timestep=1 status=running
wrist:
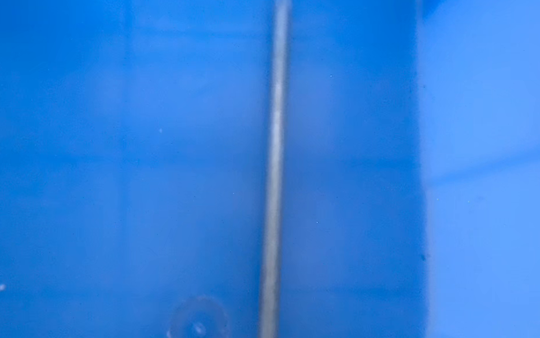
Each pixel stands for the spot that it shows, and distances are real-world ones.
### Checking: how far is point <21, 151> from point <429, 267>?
Approx. 4.6 inches.

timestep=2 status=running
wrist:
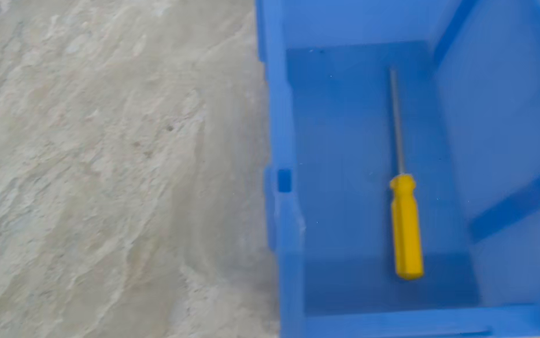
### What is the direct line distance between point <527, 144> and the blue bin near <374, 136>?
Approx. 4.2 inches.

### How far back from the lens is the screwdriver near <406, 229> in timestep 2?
Approx. 10.5 inches.

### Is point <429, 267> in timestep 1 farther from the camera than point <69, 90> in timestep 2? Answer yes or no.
No.

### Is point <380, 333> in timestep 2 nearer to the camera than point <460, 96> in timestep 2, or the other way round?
Point <380, 333> in timestep 2.

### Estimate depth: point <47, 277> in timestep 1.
Approx. 4.0 inches.

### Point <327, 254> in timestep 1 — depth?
Approx. 4.3 inches.

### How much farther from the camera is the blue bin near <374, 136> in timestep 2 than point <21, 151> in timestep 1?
8.0 inches.

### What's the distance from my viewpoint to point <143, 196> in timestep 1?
Approx. 4.2 inches.

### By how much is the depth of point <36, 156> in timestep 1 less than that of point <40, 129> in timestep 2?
8.3 inches.

